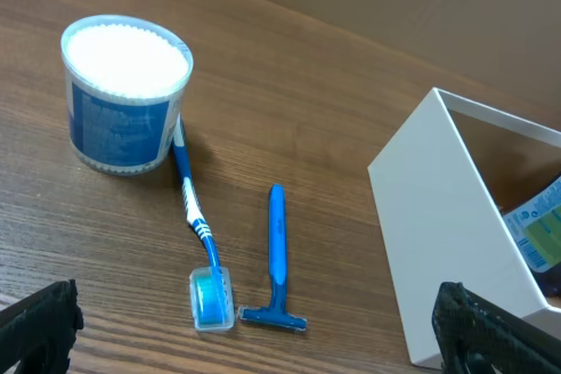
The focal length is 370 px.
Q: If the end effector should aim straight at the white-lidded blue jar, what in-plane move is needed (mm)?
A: Left 81 millimetres, up 6 millimetres
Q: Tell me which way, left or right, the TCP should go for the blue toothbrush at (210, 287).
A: Left
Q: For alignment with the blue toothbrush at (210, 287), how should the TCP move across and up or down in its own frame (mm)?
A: Left 29 millimetres, down 93 millimetres
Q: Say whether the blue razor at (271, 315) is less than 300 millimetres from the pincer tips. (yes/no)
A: Yes
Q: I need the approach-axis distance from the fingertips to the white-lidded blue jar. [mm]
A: 143 millimetres
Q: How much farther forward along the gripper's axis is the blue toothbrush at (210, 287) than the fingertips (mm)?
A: 101 millimetres
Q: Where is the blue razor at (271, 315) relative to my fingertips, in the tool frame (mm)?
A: Right 9 millimetres, down 110 millimetres, forward 96 millimetres
